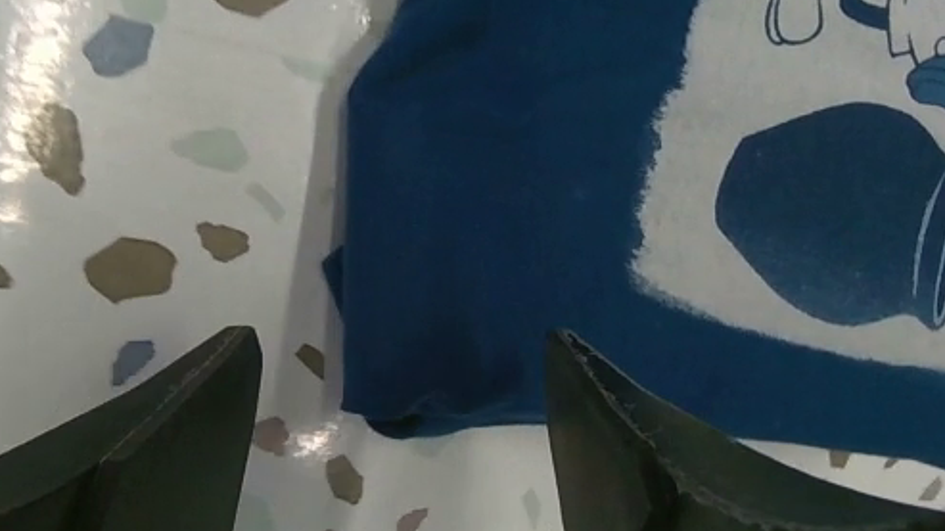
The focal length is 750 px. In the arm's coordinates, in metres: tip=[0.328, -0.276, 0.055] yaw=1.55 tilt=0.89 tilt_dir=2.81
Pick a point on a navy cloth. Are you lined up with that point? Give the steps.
Navy cloth: at (501, 110)
Where the gripper would land if it went straight down: (375, 332)
Error right in the image ~ 0.031 m
Error up in the image ~ 0.051 m
Image right, in the arm's axes = (cos(yaw), sin(yaw)) = (cos(1.55), sin(1.55)) = (0.021, 1.000)
Image up, in the arm's axes = (-sin(yaw), cos(yaw)) = (-1.000, 0.021)
Move = error right * image right + error up * image up = 0.031 * (0.021, 1.000) + 0.051 * (-1.000, 0.021) = (-0.050, 0.032) m
Target = tip + move = (0.328, -0.276) + (-0.050, 0.032) = (0.278, -0.244) m
Distance to move = sqrt((-0.050)**2 + 0.032**2) = 0.059 m
Lined up (within 0.02 m)? 0.059 >= 0.02, so no
